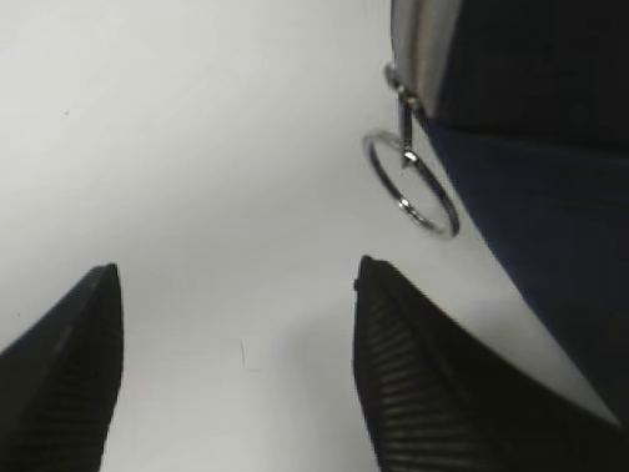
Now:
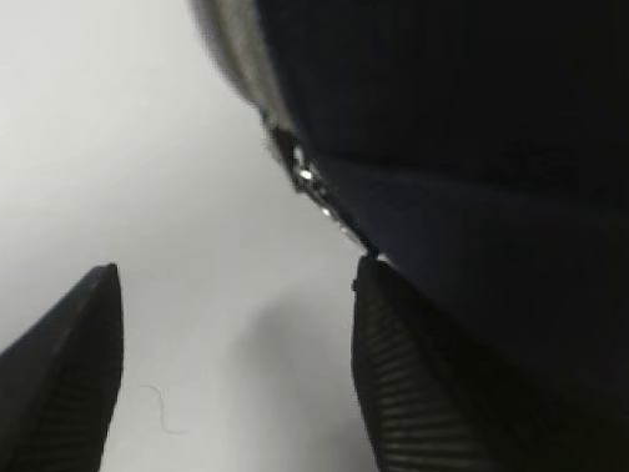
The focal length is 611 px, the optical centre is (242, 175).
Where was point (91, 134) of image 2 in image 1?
[167, 121]
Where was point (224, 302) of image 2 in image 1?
[294, 270]
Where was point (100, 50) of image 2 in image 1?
[172, 47]
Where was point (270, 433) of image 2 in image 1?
[339, 380]
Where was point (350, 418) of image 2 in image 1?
hidden
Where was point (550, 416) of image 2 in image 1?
on the gripper
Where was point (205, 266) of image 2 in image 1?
[276, 238]
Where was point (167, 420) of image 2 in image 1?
[247, 368]
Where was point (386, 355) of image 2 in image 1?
on the gripper
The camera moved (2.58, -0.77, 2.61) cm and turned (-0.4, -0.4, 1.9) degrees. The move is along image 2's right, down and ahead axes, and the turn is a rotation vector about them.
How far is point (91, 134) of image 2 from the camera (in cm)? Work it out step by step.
Same point in image 1: (167, 121)
Lens distortion: small
Corrected for the turn = (167, 121) rotated by (0.4, 0.4, -1.9) degrees = (169, 119)
Shift in x = 169 - 91 = 78 px
Pixels from centre = 169 - 242 = -73 px
Depth = (focal length * move right - pixels from centre * move ahead) / shift = (611 * 2.58 - (-73) * 2.61) / 78 = (1576.38 - (-190.53)) / 78 = 1766.91 / 78 = 22.7 cm
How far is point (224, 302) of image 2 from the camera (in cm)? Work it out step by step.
Same point in image 1: (294, 270)
Lens distortion: small
Corrected for the turn = (294, 270) rotated by (0.4, 0.4, -1.9) degrees = (301, 264)
Shift in x = 301 - 224 = 77 px
Pixels from centre = 301 - 242 = 59 px
Depth = (focal length * move right - pixels from centre * move ahead) / shift = (611 * 2.58 - 59 * 2.61) / 77 = (1576.38 - 153.99) / 77 = 1422.39 / 77 = 18.5 cm
